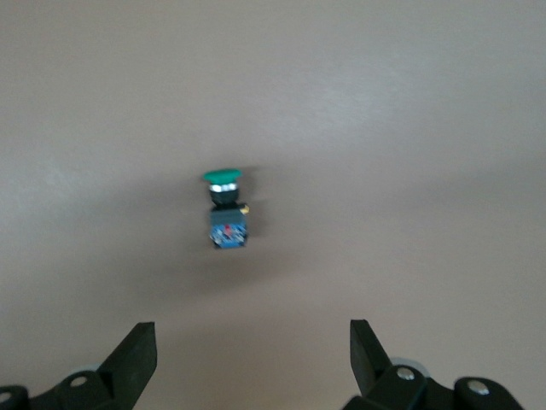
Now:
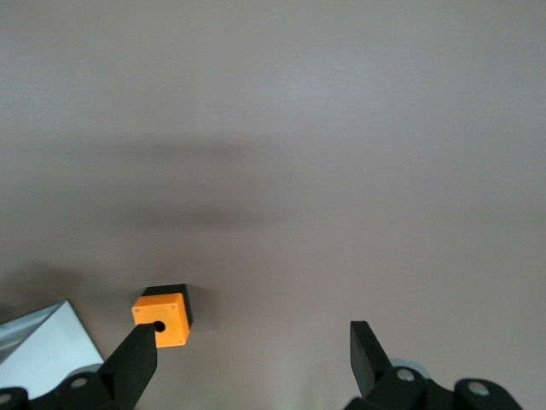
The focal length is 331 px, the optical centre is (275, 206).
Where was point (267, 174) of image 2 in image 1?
[328, 248]
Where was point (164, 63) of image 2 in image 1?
[153, 139]
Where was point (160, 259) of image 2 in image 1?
[211, 392]
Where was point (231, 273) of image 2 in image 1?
[310, 390]
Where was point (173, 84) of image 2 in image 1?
[172, 162]
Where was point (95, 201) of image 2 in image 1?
[108, 338]
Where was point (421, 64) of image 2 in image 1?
[514, 37]
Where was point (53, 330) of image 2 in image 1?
out of view
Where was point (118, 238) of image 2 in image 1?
hidden
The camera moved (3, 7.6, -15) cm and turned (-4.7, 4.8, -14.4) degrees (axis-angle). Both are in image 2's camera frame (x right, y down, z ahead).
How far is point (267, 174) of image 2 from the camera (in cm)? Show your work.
Match in image 1: (328, 248)
Lens distortion: small
Without the rotation = (328, 248) rotated by (4.7, -4.8, 14.4) degrees = (291, 229)
Disparity in y = 229 - 174 = 55 px
Pixels from centre = 229 - 206 = 23 px
Depth = (focal length × move down - pixels from centre × move ahead) / disparity = (331 × 7.6 - 23 × (-15)) / 55 = (2515.6 - (-345)) / 55 = 2860.6 / 55 = 52.0 cm
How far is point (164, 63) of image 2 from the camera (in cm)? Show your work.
Match in image 1: (153, 139)
Lens distortion: small
Without the rotation = (153, 139) rotated by (4.7, -4.8, 14.4) degrees = (143, 74)
Disparity in x = 143 - 164 = -21 px
Pixels from centre = 143 - 275 = -132 px
Depth = (focal length × move right - pixels from centre × move ahead) / disparity = (331 × 3 - (-132) × (-15)) / (-21) = (993 - 1980) / (-21) = -987 / (-21) = 47.0 cm
